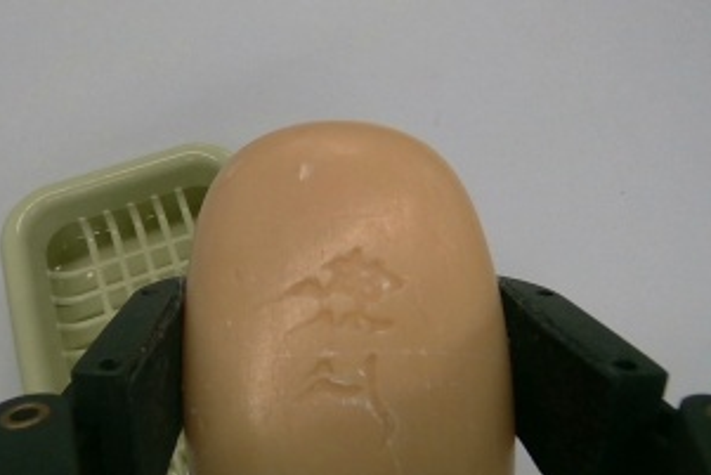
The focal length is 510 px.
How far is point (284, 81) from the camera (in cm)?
22.9
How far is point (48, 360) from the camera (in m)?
0.152
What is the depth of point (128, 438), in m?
0.068
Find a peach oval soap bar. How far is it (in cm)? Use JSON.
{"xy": [350, 431], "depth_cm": 7.3}
